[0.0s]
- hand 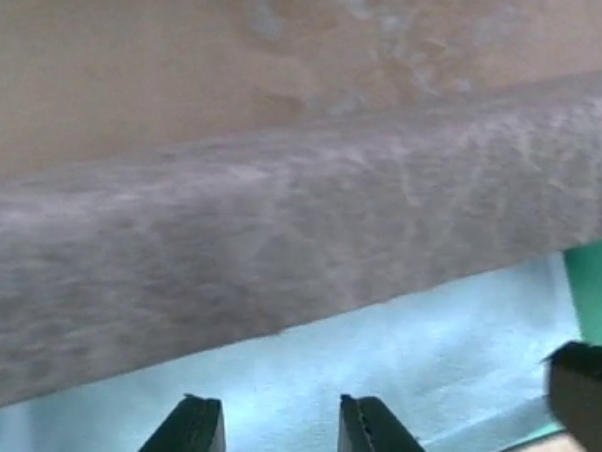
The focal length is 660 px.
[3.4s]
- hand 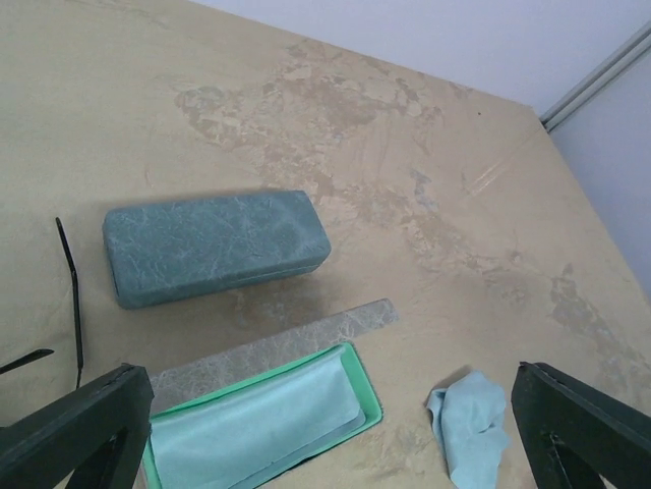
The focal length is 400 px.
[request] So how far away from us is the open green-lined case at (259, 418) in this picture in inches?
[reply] 10.6 inches
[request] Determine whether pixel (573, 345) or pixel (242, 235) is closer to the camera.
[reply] Pixel (242, 235)
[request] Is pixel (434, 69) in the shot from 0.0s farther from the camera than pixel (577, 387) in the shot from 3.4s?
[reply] Yep
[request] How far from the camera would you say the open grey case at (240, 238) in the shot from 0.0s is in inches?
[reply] 2.5 inches
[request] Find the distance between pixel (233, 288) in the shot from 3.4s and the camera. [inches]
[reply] 12.1 inches
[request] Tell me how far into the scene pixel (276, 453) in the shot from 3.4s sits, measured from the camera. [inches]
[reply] 10.3 inches
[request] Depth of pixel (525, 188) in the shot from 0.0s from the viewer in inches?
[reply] 2.9 inches
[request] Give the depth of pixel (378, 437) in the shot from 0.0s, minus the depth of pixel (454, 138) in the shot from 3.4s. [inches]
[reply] -19.7 inches
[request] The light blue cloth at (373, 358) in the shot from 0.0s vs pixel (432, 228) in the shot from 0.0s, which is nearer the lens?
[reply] Pixel (432, 228) in the shot from 0.0s
